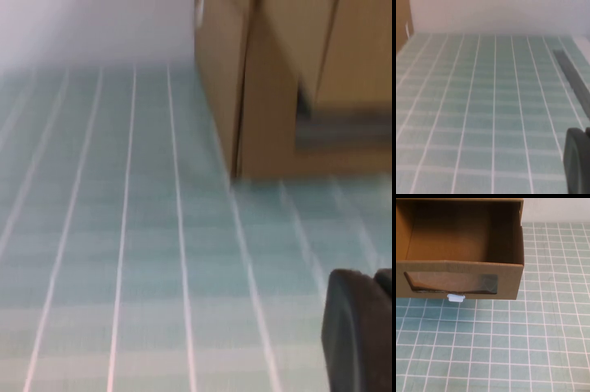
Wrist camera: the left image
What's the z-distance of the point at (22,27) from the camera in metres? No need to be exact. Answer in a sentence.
It's about 0.71 metres away.
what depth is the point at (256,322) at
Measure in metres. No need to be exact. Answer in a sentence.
It's 0.32 metres away.
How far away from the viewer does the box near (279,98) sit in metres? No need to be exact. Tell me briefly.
Approximately 0.42 metres.
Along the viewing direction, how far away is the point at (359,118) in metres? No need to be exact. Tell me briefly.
0.44 metres or so.
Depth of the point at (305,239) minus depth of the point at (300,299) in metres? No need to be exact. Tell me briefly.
0.06 metres farther.
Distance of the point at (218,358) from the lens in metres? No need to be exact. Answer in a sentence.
It's roughly 0.30 metres from the lens.
